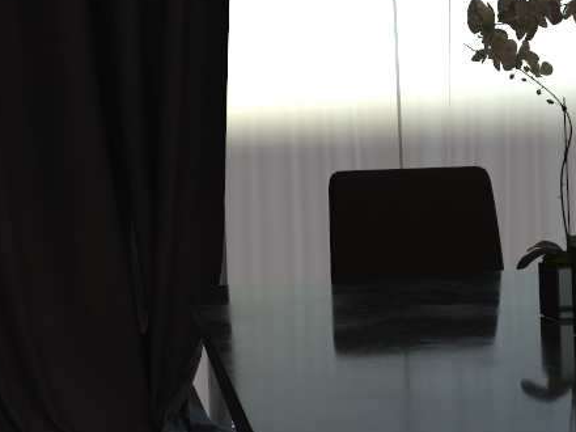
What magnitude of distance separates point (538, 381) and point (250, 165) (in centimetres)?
294

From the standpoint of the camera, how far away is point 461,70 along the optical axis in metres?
4.26

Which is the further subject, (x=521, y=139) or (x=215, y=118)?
(x=521, y=139)

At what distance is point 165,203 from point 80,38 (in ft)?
1.99

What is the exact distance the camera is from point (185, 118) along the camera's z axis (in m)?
3.92

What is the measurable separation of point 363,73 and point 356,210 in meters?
1.73

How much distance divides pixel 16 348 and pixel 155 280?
19.1 inches

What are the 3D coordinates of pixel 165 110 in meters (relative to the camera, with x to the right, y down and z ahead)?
(-0.40, -0.35, 3.81)

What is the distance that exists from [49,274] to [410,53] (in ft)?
4.95

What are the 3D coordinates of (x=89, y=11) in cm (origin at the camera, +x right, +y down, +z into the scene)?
(-66, -68, 382)

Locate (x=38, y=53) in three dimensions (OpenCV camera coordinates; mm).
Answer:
(-809, -531, 3754)

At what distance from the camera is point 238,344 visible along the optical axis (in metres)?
1.50

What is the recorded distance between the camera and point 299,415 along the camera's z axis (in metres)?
1.08

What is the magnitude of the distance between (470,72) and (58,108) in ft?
5.00

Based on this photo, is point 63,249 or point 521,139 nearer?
point 63,249

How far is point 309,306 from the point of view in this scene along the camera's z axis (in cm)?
184

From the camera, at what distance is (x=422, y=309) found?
1760 millimetres

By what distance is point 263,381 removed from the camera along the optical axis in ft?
4.09

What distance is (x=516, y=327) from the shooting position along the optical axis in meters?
1.54

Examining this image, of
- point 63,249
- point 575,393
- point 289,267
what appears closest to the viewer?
point 575,393

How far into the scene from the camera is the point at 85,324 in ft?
12.6

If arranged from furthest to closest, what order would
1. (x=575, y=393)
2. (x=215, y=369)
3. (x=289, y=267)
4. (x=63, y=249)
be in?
(x=289, y=267)
(x=63, y=249)
(x=215, y=369)
(x=575, y=393)

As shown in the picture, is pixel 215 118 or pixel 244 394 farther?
pixel 215 118
